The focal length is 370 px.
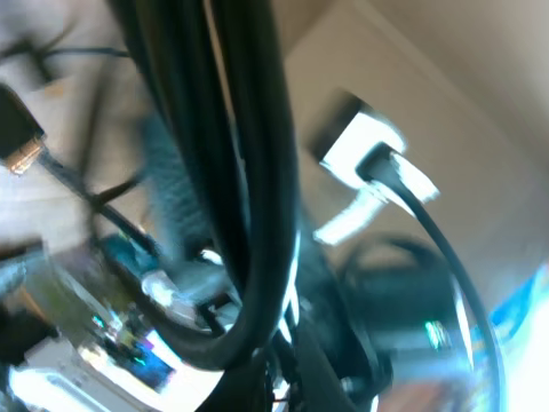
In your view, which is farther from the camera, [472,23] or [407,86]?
[407,86]

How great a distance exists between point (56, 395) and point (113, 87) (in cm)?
36.0

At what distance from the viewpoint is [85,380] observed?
43.1 centimetres

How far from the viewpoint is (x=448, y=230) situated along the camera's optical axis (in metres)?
0.871

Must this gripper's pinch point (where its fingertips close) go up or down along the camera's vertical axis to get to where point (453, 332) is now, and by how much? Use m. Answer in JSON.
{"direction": "down", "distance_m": 0.035}

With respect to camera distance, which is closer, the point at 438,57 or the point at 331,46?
the point at 438,57

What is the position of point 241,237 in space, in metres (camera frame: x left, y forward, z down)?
(0.008, 0.090, 0.008)

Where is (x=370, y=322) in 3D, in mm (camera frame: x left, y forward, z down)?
(-56, 217, 69)

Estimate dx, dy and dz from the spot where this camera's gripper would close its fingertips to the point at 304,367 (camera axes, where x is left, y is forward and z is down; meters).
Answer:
(-0.004, -0.028, -0.005)

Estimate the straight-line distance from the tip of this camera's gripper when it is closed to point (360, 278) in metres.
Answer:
0.145

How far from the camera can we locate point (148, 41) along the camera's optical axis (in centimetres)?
7.7

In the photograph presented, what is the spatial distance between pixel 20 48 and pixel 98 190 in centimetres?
34.4

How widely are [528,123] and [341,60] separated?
408 mm

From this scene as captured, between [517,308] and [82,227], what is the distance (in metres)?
2.527

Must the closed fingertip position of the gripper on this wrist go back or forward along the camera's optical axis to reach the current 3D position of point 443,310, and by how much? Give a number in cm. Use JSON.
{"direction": "forward", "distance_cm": 10.6}

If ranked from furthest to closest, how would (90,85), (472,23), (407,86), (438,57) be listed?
(407,86) → (438,57) → (472,23) → (90,85)

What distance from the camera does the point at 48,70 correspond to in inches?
13.76

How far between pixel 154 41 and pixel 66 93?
15.02 inches

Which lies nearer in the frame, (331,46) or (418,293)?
(418,293)

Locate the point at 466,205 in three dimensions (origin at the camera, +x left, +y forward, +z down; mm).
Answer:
(-449, 855, -1)

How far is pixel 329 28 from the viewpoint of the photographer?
2.731ft

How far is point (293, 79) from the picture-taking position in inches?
34.00

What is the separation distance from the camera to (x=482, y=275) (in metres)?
0.875

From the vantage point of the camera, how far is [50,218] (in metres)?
0.567

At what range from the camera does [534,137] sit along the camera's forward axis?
75.3 centimetres

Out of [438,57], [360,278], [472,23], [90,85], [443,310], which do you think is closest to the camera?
[443,310]

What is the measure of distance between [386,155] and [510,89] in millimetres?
632
